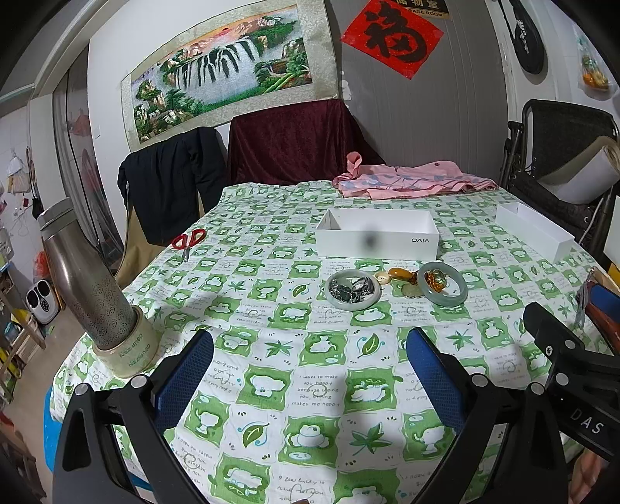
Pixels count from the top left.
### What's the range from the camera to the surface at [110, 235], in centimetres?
roughly 164 cm

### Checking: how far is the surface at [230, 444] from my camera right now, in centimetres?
roughly 15 cm

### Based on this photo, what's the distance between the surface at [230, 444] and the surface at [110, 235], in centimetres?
roughly 240 cm

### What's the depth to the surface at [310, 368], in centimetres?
roughly 21 cm

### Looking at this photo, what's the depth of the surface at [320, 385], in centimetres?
roughly 19 cm

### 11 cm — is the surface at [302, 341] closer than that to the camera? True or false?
false

